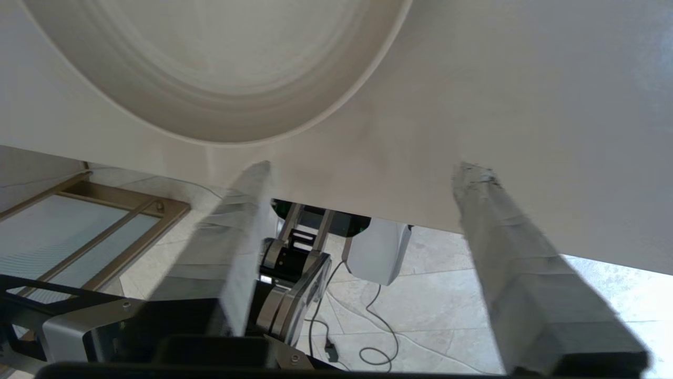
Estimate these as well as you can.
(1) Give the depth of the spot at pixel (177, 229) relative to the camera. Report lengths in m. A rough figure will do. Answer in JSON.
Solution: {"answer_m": 1.51}
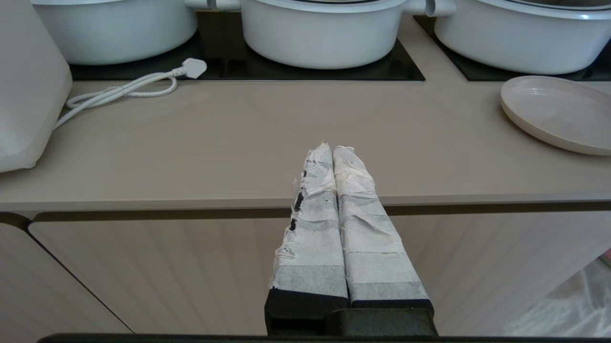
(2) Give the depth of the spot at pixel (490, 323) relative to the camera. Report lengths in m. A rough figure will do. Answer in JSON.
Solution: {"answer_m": 0.70}
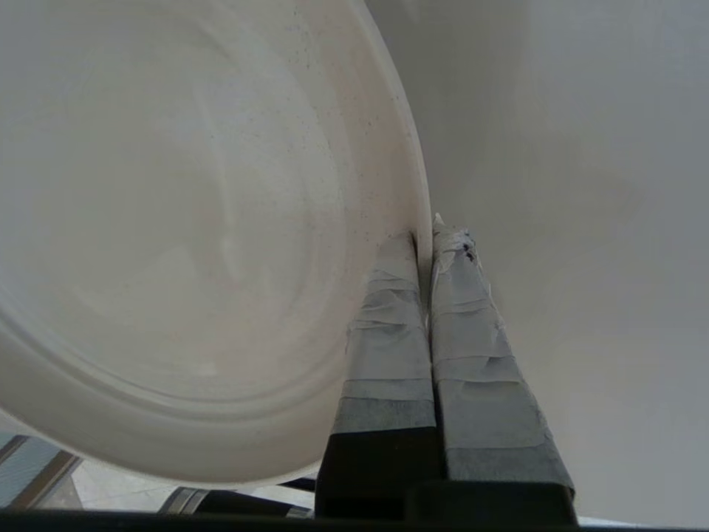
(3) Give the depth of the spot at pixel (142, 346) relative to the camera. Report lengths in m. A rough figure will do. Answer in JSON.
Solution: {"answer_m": 0.21}
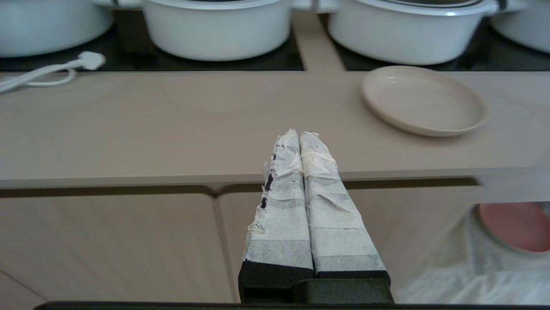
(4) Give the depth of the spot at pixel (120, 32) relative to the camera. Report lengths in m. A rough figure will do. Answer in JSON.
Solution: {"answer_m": 0.65}
